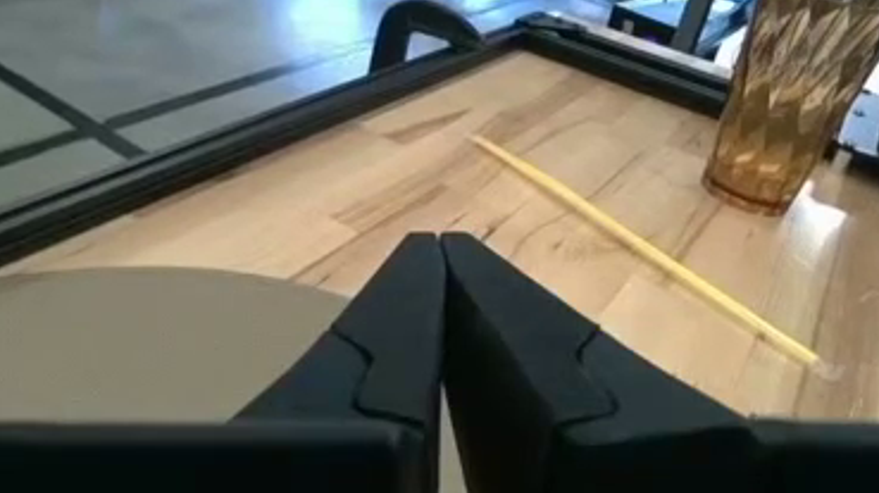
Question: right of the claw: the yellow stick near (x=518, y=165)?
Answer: yes

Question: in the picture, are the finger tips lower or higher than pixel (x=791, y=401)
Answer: higher

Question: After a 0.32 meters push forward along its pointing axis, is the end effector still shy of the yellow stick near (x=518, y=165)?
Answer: yes

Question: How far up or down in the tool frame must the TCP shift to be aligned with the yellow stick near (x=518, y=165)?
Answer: down 0.148 meters

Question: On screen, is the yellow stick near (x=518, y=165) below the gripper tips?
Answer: no

